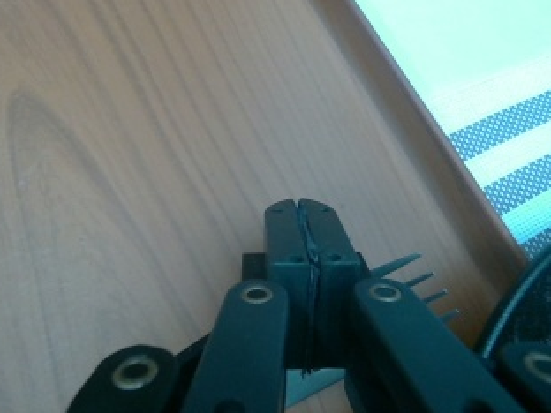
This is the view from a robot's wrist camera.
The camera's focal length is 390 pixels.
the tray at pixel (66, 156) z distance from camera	12.0 centimeters
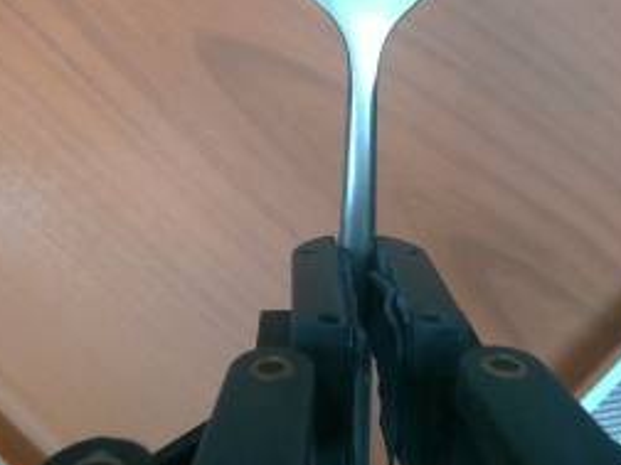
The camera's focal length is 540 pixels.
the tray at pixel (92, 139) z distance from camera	17.8 centimeters
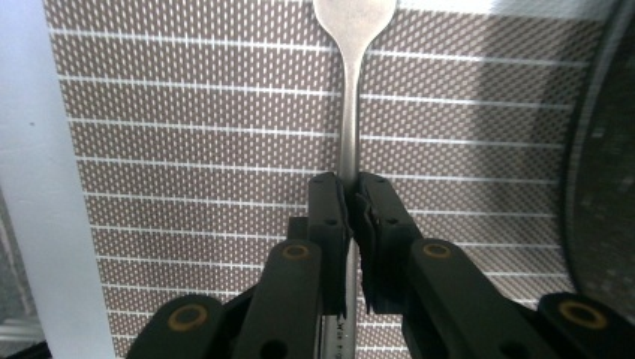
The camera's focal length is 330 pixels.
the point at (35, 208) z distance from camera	11.5 centimeters
